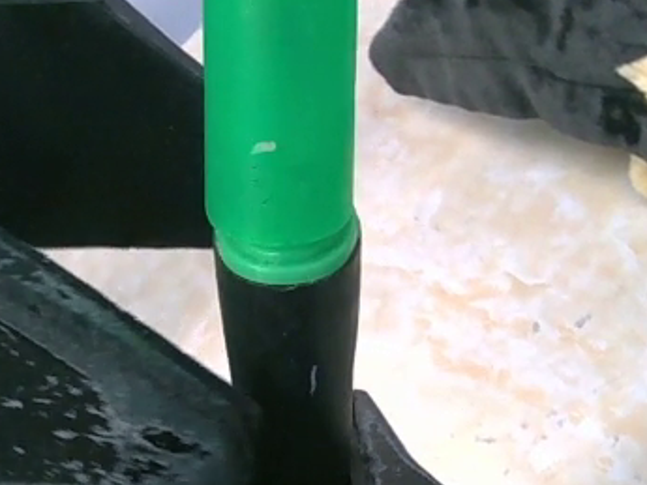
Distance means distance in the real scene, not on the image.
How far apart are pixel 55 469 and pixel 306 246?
3.5cm

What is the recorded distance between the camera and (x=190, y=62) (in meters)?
0.139

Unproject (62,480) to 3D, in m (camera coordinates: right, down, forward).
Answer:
(-0.027, 0.025, 0.084)

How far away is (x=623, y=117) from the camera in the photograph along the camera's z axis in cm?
38.3

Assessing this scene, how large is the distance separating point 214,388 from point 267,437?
0.043 feet

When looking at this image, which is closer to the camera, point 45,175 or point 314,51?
point 314,51

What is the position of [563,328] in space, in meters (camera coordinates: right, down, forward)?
(0.130, 0.047, 0.435)

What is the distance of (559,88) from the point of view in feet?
1.351

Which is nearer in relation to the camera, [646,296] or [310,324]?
[310,324]

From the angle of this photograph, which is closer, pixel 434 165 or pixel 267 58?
pixel 267 58

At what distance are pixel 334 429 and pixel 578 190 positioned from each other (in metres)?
0.413

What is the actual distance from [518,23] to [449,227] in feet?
0.469

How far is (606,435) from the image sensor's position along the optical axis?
1.289 feet

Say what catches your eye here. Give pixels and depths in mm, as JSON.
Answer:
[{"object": "green cap", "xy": [278, 68], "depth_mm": 74}]

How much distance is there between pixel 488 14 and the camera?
1.383 ft

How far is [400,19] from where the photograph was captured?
19.13 inches

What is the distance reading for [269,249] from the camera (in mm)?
82

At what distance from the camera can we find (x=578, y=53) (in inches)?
15.27
